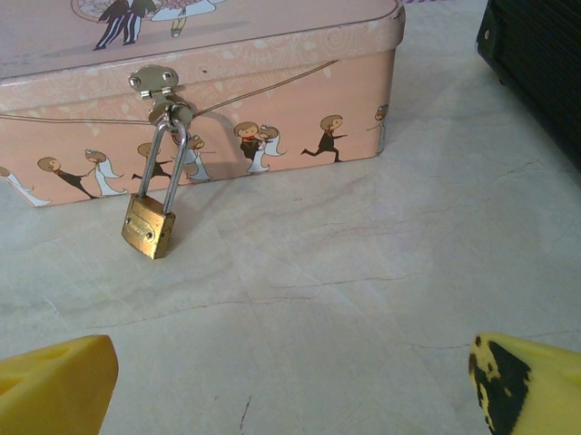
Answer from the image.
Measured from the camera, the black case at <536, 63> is 21.1 centimeters away.
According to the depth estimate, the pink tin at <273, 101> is 18.5 centimeters from the camera.
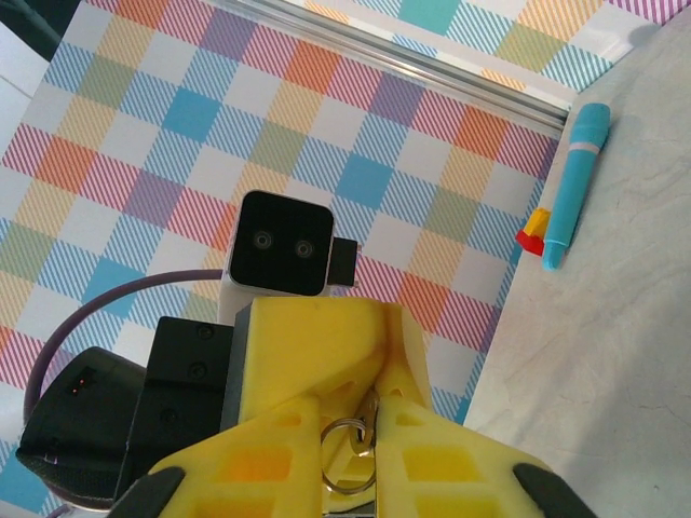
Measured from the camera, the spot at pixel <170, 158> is 78.1 centimeters away.
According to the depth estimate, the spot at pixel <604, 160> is 55.9 centimeters from the camera.
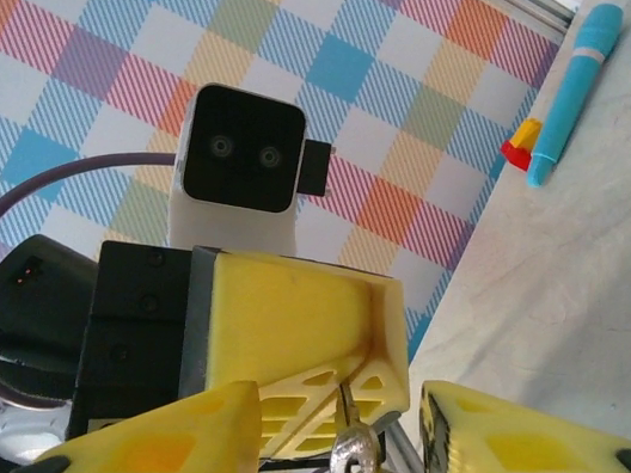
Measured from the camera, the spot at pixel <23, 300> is 19.5 centimeters away.
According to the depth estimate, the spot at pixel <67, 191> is 72.7 centimeters from the camera.
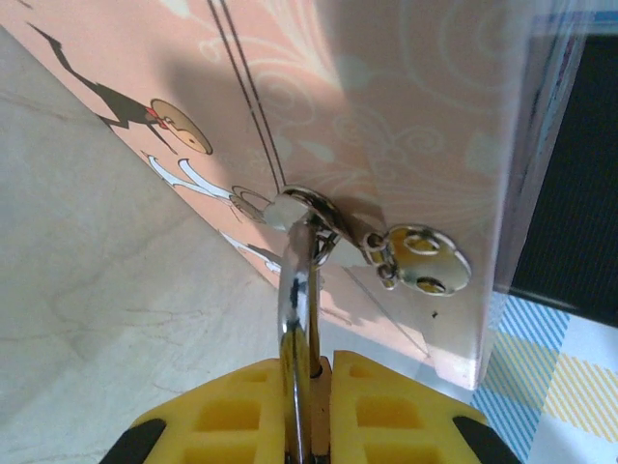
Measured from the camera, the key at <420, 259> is 6.9 centimeters away.
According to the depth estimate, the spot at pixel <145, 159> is 9.7 centimeters from the camera.
